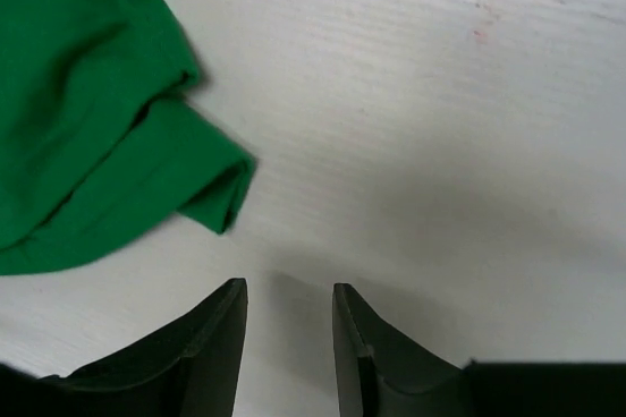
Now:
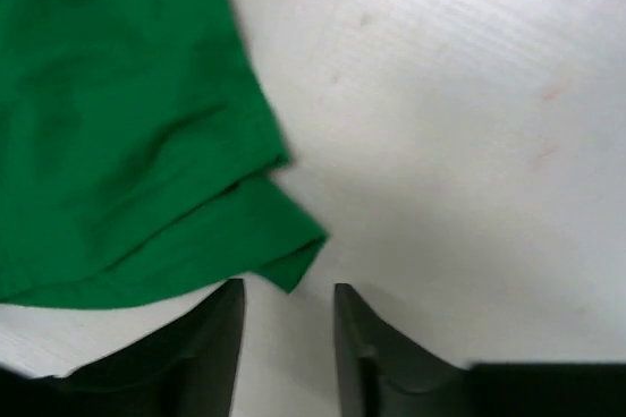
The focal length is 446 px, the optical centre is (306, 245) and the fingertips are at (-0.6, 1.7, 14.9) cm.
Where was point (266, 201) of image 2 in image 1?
[180, 127]
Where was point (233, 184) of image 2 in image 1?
[141, 110]
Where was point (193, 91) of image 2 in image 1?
[87, 7]
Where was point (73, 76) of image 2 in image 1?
out of view
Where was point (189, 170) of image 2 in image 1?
[98, 102]
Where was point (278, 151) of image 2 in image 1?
[184, 67]
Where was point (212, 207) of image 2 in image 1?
[127, 142]
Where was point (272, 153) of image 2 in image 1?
[178, 69]
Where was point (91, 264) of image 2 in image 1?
[24, 222]
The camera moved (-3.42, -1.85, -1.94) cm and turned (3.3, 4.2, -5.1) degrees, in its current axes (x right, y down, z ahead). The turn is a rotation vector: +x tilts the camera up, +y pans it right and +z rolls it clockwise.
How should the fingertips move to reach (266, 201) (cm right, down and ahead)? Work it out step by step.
Same point in image 1: (180, 127)
Lens distortion: small
Without the rotation = (180, 127) rotated by (-3.3, -4.2, 5.1) degrees = (156, 140)
Disparity in x = 156 - 266 = -110 px
Pixels from centre = 156 - 306 = -150 px
Depth = (focal length · move right - pixels from centre · move ahead) / disparity = (446 · (-3.42) - (-150) · (-1.94)) / (-110) = (-1525.32 - 291) / (-110) = -1816.32 / (-110) = 16.5 cm
Right of the camera = (x - centre x) · depth / focal length = (266 - 306) · 16.5 / 446 = -1.5 cm
Down from the camera = (y - centre y) · depth / focal length = (201 - 245) · 16.5 / 446 = -1.6 cm
From the fingertips = (right, down, depth) - fingertips = (-1.5, -1.6, 16.5) - (-0.6, 1.7, 14.9) = (-0.9, -3.3, 1.6) cm
If I closed now, would that point be between the fingertips? no
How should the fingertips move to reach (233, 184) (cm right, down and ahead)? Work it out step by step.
Same point in image 1: (141, 110)
Lens distortion: small
Without the rotation = (141, 110) rotated by (-3.3, -4.2, 5.1) degrees = (118, 118)
Disparity in x = 118 - 233 = -115 px
Pixels from centre = 118 - 306 = -188 px
Depth = (focal length · move right - pixels from centre · move ahead) / disparity = (446 · (-3.42) - (-188) · (-1.94)) / (-115) = (-1525.32 - 364.72) / (-115) = -1890.04 / (-115) = 16.4 cm
Right of the camera = (x - centre x) · depth / focal length = (233 - 306) · 16.4 / 446 = -2.7 cm
Down from the camera = (y - centre y) · depth / focal length = (184 - 245) · 16.4 / 446 = -2.2 cm
From the fingertips = (right, down, depth) - fingertips = (-2.7, -2.2, 16.4) - (-0.6, 1.7, 14.9) = (-2.1, -3.9, 1.5) cm
If I closed now, would that point be between the fingertips? no
